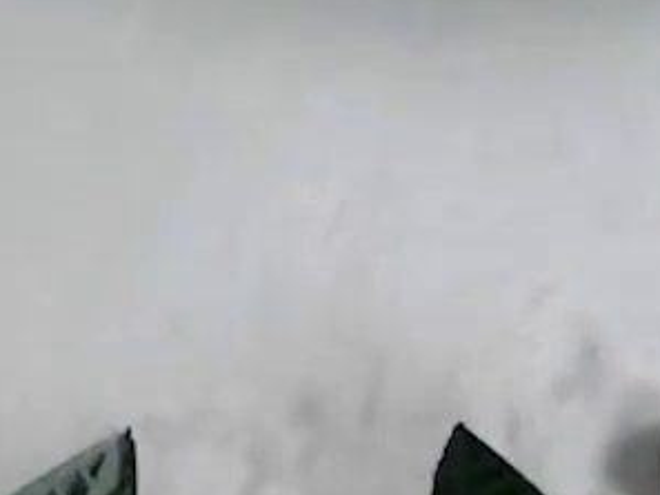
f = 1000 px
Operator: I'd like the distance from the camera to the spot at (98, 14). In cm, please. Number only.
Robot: 36.6
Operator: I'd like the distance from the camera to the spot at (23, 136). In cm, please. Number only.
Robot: 32.5
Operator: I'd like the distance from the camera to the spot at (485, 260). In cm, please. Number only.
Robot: 29.4
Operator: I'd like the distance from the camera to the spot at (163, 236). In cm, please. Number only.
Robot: 29.9
